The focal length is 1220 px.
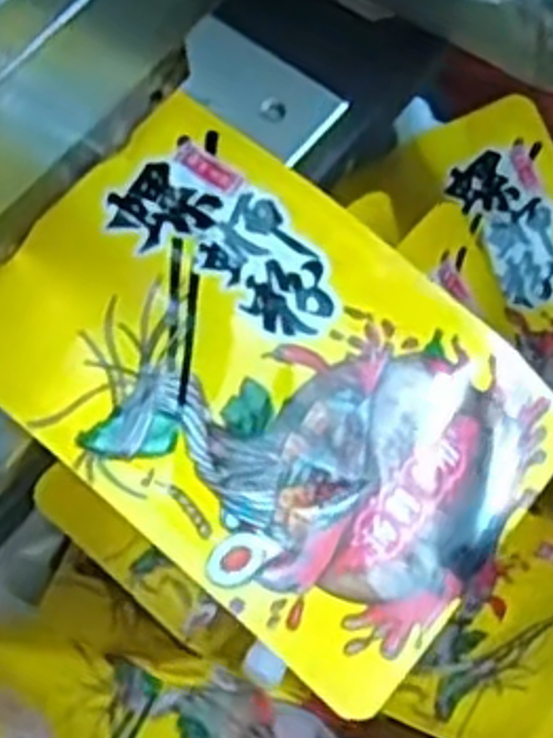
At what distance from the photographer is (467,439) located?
355mm

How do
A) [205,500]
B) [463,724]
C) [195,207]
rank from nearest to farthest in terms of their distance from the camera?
[205,500]
[195,207]
[463,724]

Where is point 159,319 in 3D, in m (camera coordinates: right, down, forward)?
(-0.034, -0.015, 0.358)

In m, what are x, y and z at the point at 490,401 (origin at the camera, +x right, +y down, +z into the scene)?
(0.064, 0.009, 0.363)

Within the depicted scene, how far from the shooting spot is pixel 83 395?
1.143 feet

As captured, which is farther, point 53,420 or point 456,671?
point 456,671

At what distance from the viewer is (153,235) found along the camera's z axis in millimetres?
365

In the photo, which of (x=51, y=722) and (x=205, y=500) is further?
(x=51, y=722)

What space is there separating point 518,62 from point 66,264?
18.1 centimetres

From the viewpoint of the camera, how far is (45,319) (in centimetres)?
35.9

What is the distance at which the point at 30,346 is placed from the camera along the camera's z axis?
0.355 metres

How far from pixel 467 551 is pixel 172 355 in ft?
0.331

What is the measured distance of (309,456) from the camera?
343mm

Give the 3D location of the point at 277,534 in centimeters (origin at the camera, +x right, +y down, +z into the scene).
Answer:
(0.0, 4.4, 33.4)

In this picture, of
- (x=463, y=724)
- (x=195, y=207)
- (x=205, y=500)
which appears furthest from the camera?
(x=463, y=724)

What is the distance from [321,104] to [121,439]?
0.166 meters

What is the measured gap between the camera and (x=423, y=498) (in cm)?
34.3

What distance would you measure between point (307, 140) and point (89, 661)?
0.227 meters

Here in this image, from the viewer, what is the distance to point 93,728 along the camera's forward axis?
1.567 ft

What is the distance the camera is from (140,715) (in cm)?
48.5

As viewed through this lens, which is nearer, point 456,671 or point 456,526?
point 456,526

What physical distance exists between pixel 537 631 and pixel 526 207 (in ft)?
0.640
